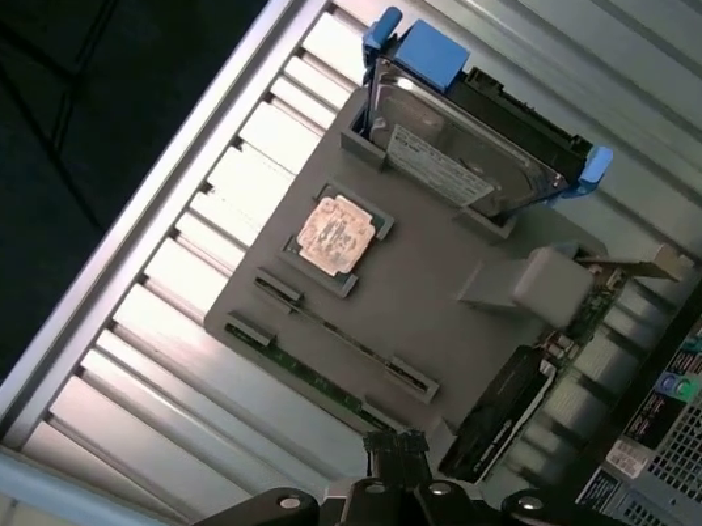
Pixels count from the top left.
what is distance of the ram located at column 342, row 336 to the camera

35.2 centimeters

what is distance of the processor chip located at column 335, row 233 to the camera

35.1 centimeters

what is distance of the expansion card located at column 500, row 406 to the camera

29.8 centimeters

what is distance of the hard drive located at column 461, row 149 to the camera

24.8 centimeters

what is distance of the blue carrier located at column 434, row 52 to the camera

21.5 centimeters

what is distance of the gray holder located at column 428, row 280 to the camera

36.3 centimeters

